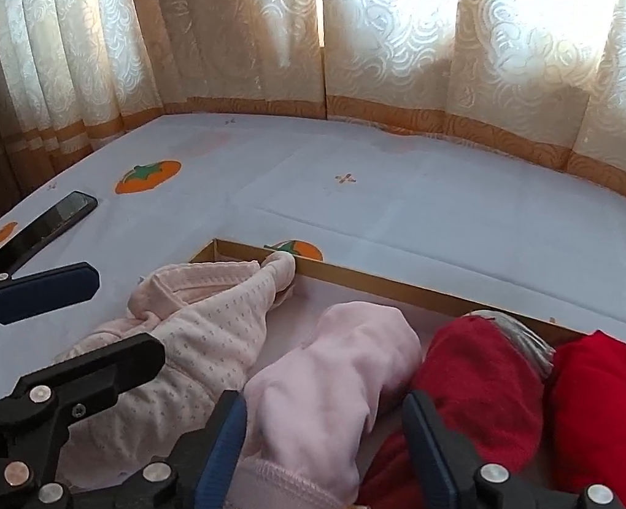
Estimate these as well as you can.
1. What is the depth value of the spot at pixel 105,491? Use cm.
The spot at pixel 105,491 has a depth from the camera of 6.3 centimetres.
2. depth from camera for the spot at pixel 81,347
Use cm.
From where the picture was taken, the spot at pixel 81,347 is about 12.9 centimetres away.
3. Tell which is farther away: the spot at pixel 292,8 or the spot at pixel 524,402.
Ranking the spot at pixel 292,8 and the spot at pixel 524,402 by depth, the farther comes out as the spot at pixel 292,8.
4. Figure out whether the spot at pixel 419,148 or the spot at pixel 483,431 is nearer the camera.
Looking at the spot at pixel 483,431 and the spot at pixel 419,148, the camera sits closer to the spot at pixel 483,431.
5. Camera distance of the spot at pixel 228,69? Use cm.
The scene depth at the spot at pixel 228,69 is 49.8 centimetres.
